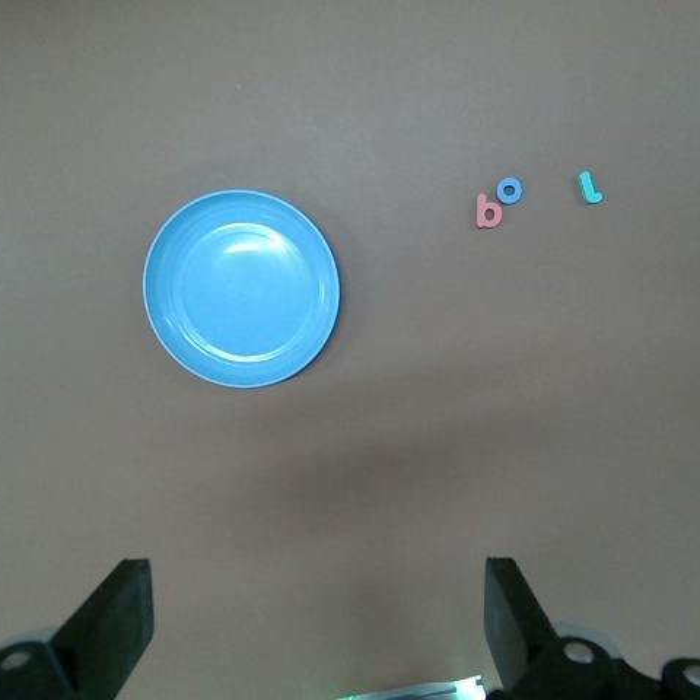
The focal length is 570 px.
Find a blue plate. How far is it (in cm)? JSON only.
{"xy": [244, 290], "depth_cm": 58.4}
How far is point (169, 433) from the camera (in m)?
0.62
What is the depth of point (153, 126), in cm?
56.1
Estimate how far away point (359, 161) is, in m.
0.56
